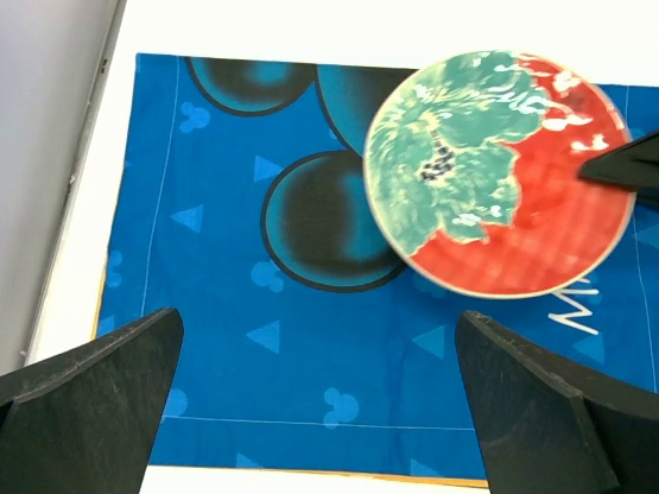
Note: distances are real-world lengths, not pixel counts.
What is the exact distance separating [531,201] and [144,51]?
43.6 centimetres

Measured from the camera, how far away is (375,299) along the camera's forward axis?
445 millimetres

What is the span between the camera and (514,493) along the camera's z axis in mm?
99

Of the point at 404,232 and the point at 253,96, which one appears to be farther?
the point at 253,96

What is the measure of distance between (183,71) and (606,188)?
17.03 inches

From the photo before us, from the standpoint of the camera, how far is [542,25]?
539 mm

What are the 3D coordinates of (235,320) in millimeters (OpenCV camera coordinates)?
(-89, 69, 439)

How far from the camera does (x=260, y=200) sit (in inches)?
18.60

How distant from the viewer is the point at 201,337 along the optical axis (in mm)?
435

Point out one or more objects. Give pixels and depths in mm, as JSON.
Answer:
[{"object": "plate", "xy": [483, 175], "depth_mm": 395}]

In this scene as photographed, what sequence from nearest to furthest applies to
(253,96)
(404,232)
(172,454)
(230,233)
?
(404,232), (172,454), (230,233), (253,96)

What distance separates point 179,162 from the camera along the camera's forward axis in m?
0.484

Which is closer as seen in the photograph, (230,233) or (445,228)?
(445,228)

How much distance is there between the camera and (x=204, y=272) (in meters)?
0.451

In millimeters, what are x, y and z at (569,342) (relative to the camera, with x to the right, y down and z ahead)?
(231, 92, 436)

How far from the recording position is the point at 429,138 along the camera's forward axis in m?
0.402

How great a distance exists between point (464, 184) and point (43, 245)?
0.437 m

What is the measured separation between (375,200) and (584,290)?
0.241 m
